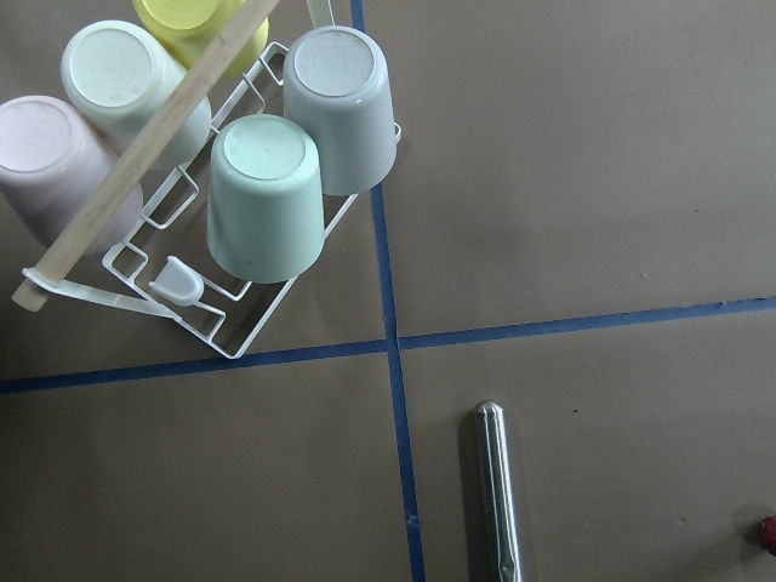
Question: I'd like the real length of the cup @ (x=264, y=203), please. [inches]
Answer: 3.9 in

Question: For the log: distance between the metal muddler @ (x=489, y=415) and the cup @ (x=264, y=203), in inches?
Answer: 9.1 in

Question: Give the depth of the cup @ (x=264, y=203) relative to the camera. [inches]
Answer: 11.8 in

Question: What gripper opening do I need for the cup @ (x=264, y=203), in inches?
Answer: 2.5 in

